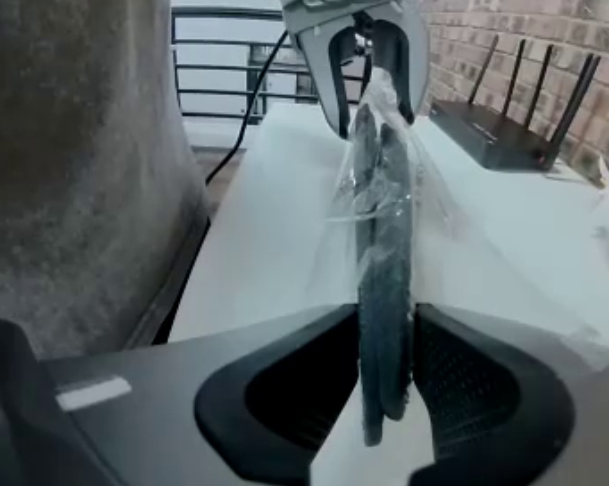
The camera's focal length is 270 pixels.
Give the depth of the spot at pixel (297, 183) relative to the camera.
Close to 31.0 cm.
Please give distance of the spot at pixel (247, 163) from the spot at pixel (200, 317).
About 21.0 cm, straight-line.
what's the real distance the spot at pixel (399, 231) to the spot at pixel (342, 206)
My estimate is 17.4 cm.
